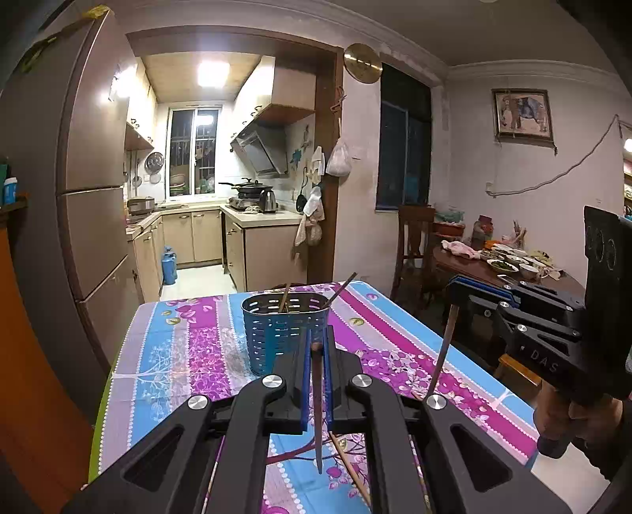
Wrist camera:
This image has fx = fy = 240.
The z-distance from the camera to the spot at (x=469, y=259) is 1.20 metres.
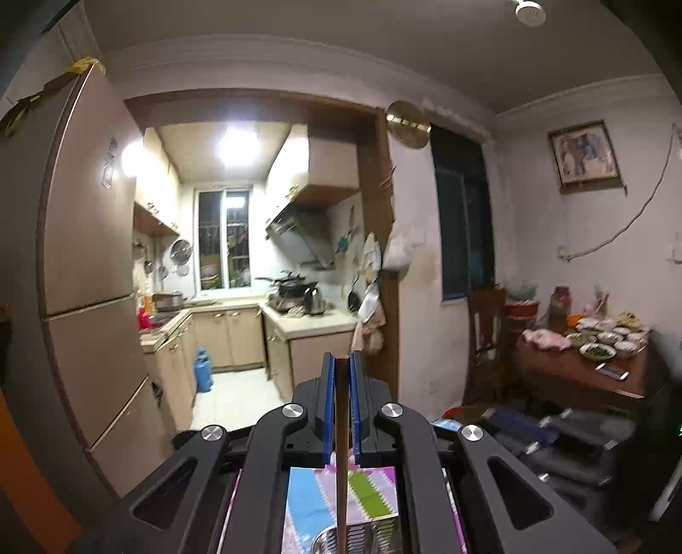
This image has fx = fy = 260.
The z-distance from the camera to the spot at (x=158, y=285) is 2.61 metres.
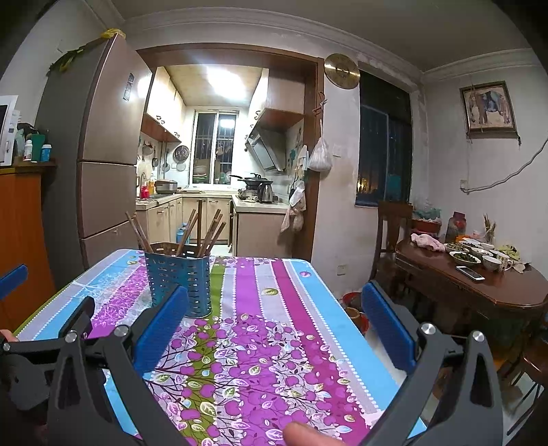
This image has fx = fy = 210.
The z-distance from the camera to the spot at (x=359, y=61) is 1.41 metres.
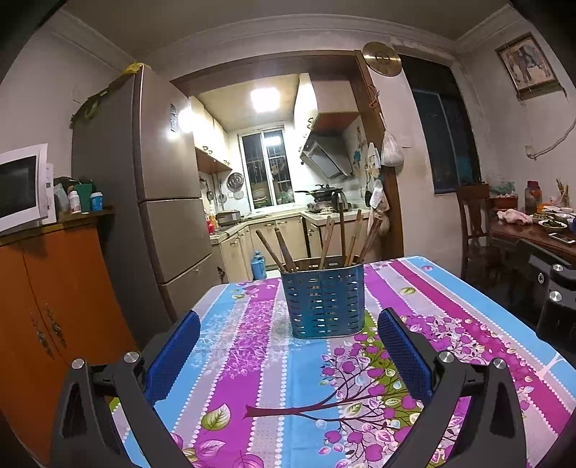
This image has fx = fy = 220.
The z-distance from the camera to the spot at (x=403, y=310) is 0.42 metres.
